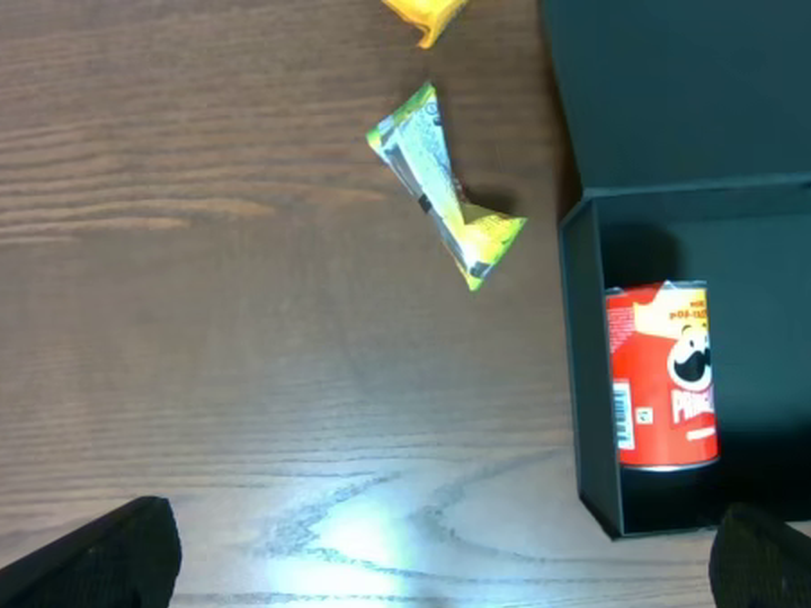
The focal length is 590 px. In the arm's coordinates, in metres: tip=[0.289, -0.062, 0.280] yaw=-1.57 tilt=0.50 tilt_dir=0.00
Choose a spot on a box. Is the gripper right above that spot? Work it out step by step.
Box: at (766, 155)
Going straight down, the gripper lands at: (439, 396)
Offset right in the image ~ 0.171 m
Offset up in the image ~ 0.135 m
Image right, in the arm's axes = (cos(yaw), sin(yaw)) = (cos(-1.57), sin(-1.57)) = (0.001, -1.000)
Image up, in the arm's axes = (-sin(yaw), cos(yaw)) = (1.000, 0.001)
Move = offset right * image right + offset up * image up = 0.171 * (0.001, -1.000) + 0.135 * (1.000, 0.001) = (0.135, -0.171) m
New position = tip + move = (0.289, -0.062) + (0.135, -0.171) = (0.424, -0.233) m
Distance to move = sqrt(0.135**2 + (-0.171)**2) = 0.218 m
Lined up (within 0.02 m)? 0.218 >= 0.02, so no
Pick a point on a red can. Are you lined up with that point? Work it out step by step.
Red can: at (659, 313)
Going straight down, the gripper lands at: (439, 396)
Offset right in the image ~ 0.118 m
Offset up in the image ~ 0.052 m
Image right, in the arm's axes = (cos(yaw), sin(yaw)) = (cos(-1.57), sin(-1.57)) = (0.001, -1.000)
Image up, in the arm's axes = (-sin(yaw), cos(yaw)) = (1.000, 0.001)
Move = offset right * image right + offset up * image up = 0.118 * (0.001, -1.000) + 0.052 * (1.000, 0.001) = (0.052, -0.118) m
New position = tip + move = (0.289, -0.062) + (0.052, -0.118) = (0.341, -0.180) m
Distance to move = sqrt(0.052**2 + (-0.118)**2) = 0.129 m
Lined up (within 0.02 m)? 0.129 >= 0.02, so no
